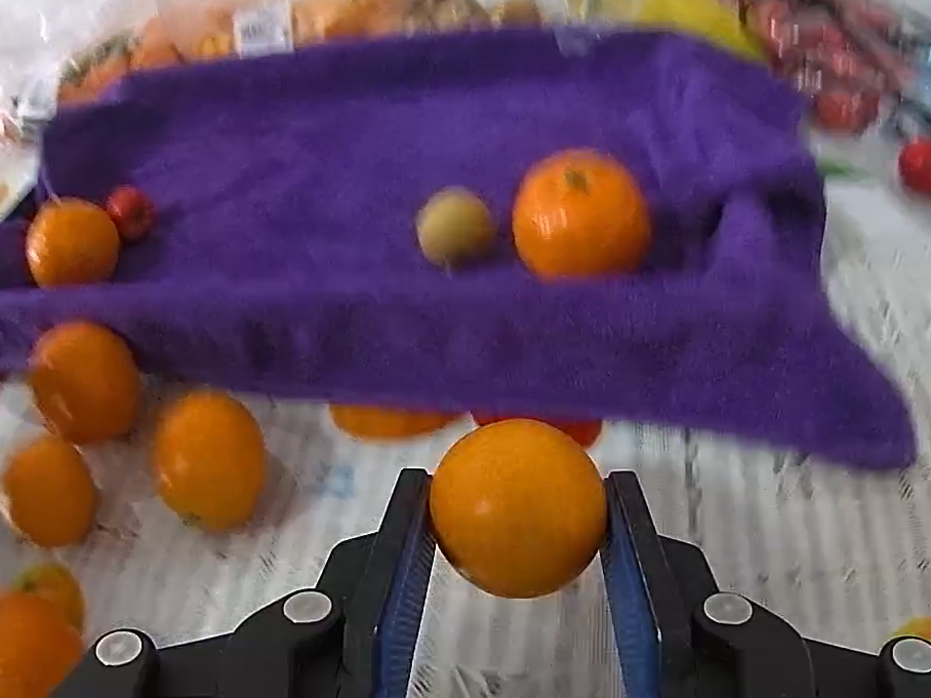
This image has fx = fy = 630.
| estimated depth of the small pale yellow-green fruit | 20.8 cm |
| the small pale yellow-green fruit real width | 2.6 cm |
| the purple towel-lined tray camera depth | 27.4 cm |
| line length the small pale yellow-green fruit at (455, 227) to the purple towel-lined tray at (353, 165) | 9.5 cm |
